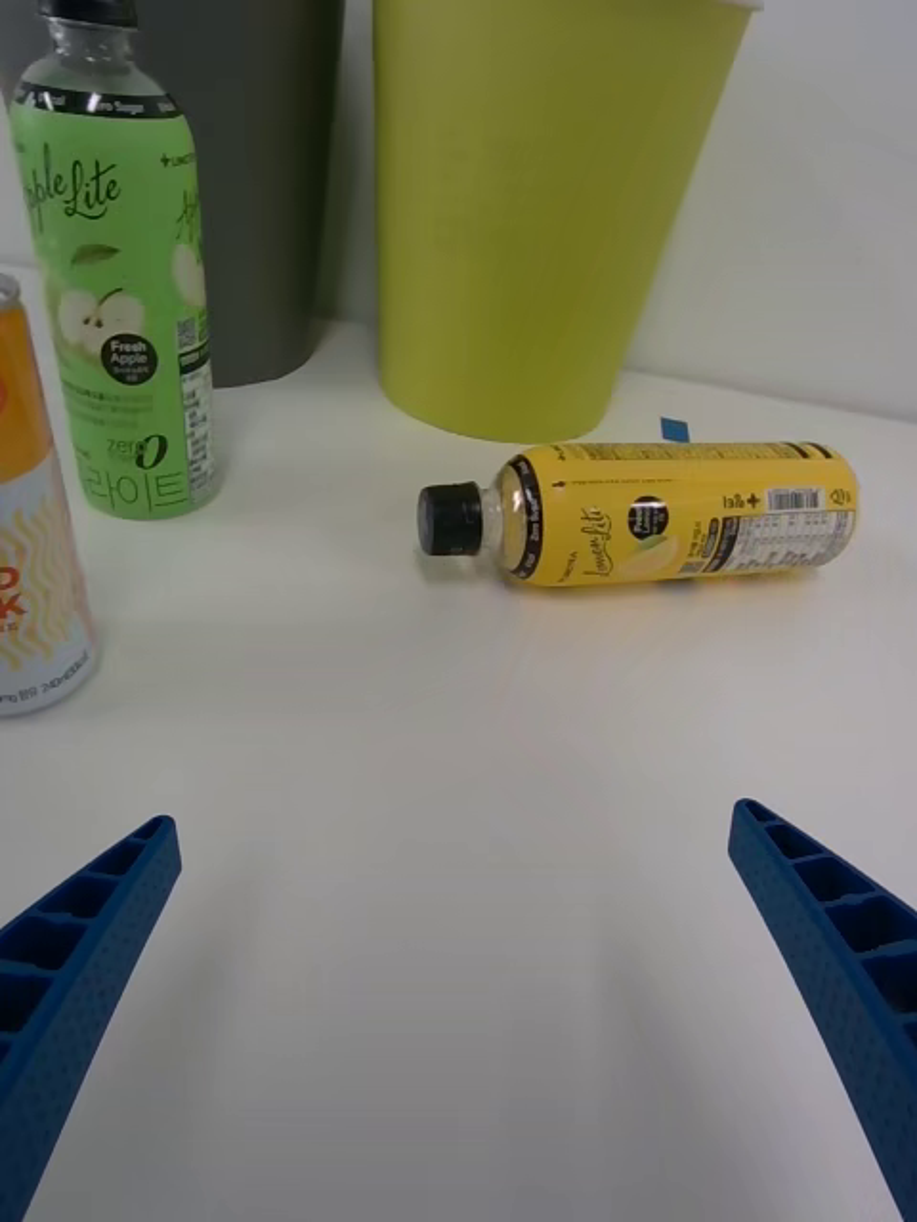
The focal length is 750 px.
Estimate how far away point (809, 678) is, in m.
0.325
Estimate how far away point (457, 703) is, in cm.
28.5
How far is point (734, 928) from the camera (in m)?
0.226
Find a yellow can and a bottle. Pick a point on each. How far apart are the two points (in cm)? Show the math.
Yellow can: pixel (650, 512), depth ≈ 31.9 cm
Bottle: pixel (115, 287), depth ≈ 28.4 cm
Difference across the image ≈ 22.8 cm
Depth difference = 31.9 - 28.4 = 3.5 cm
Straight-line distance = √(difference across the image² + depth difference²) = √(22.8² + 3.5²) = 23.1 cm
